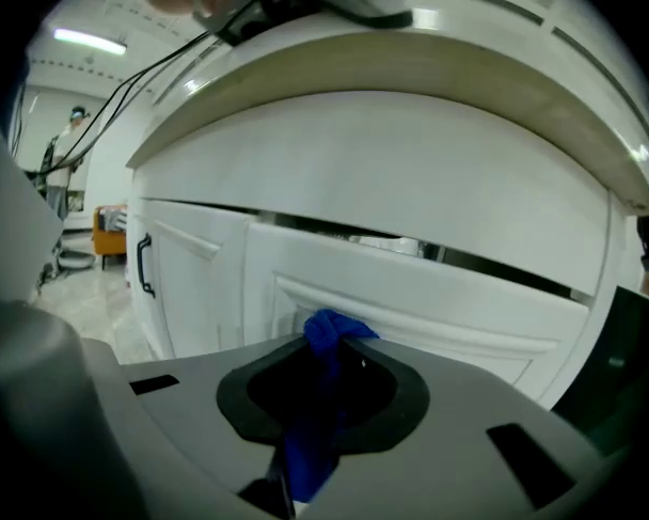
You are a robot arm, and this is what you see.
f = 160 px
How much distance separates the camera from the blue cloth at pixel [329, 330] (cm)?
Approximately 9.6 centimeters.
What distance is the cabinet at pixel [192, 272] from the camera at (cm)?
Approximately 15.7 centimeters.
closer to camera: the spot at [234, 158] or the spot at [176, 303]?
The spot at [234, 158].
